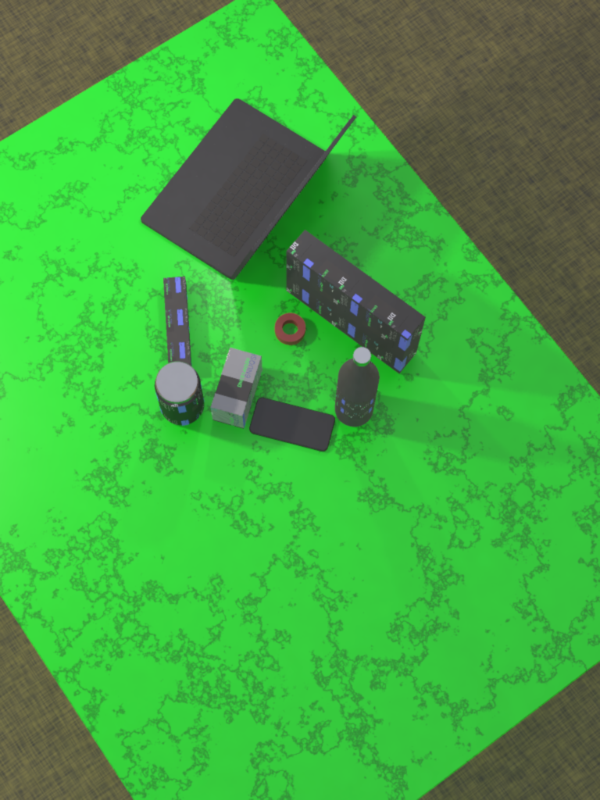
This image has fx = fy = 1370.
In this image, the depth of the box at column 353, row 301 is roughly 2.55 m.
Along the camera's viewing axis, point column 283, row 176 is 2.82 m out.
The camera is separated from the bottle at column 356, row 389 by 2.47 m.
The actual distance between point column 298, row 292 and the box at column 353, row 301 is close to 0.19 m.
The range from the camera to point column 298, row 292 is 2.71 m.
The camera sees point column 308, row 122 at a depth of 2.87 m.
